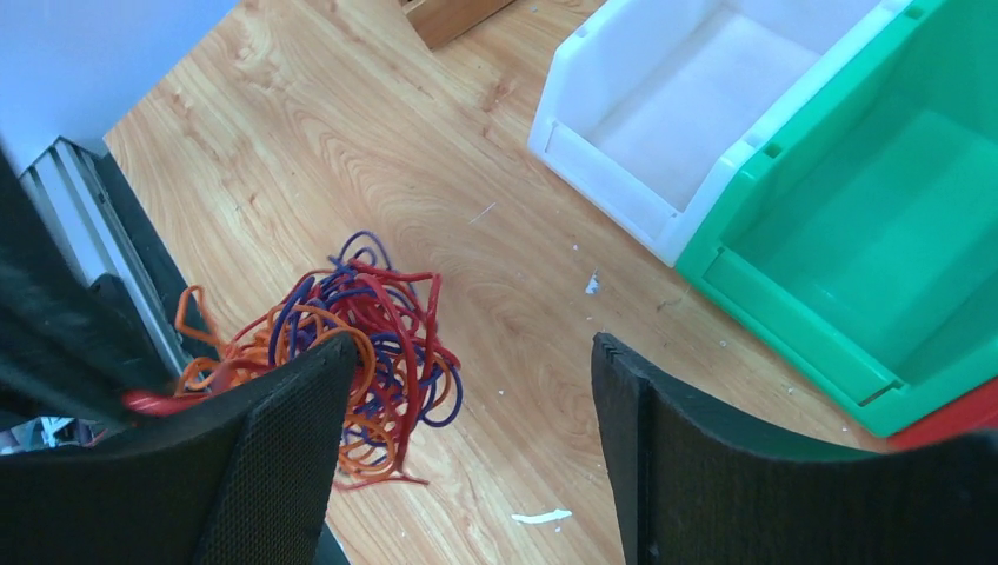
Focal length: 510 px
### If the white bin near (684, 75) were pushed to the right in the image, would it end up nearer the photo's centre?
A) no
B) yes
A

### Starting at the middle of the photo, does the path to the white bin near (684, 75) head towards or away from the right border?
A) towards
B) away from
A

